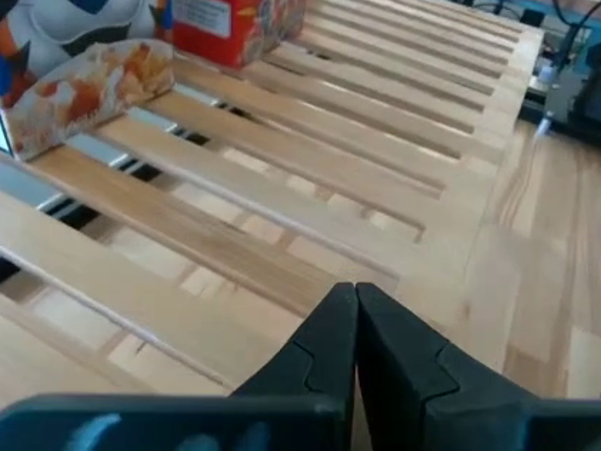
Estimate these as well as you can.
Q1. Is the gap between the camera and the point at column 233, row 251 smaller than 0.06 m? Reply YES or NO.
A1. NO

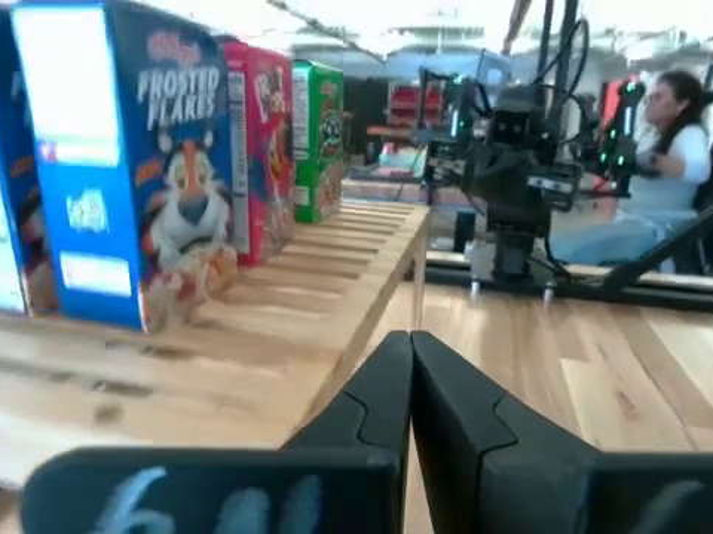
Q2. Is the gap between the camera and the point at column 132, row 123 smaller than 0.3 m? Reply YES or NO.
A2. YES

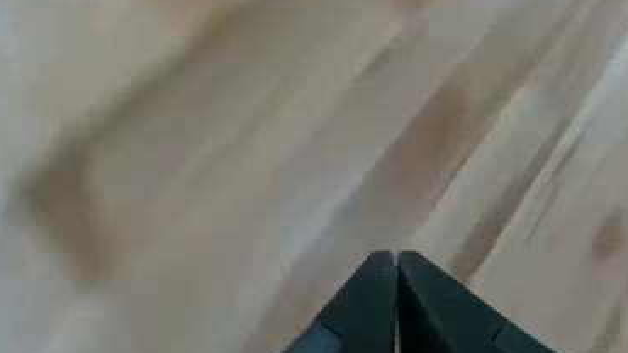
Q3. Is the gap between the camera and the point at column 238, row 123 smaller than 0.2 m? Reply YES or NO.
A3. NO

